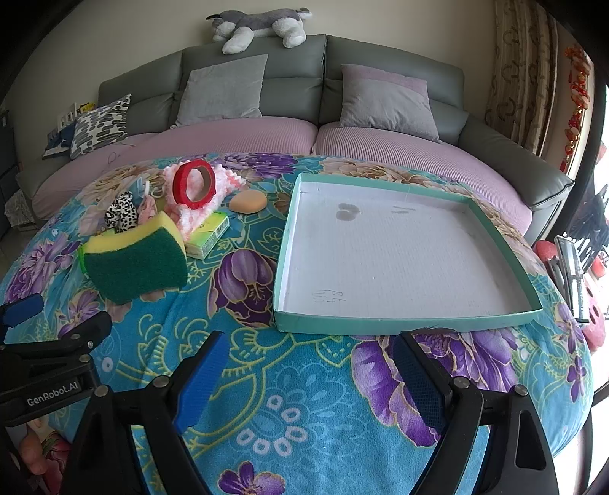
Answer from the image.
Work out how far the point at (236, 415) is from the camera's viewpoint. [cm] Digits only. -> 12.8
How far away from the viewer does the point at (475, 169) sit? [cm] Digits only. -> 56.4
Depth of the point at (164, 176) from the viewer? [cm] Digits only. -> 25.5
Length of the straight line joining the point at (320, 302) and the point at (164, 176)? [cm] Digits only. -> 26.2
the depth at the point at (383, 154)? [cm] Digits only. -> 52.7
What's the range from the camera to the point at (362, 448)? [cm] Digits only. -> 11.6
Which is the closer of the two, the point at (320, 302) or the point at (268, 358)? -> point at (268, 358)
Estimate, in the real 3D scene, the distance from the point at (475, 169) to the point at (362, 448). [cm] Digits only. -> 80.5
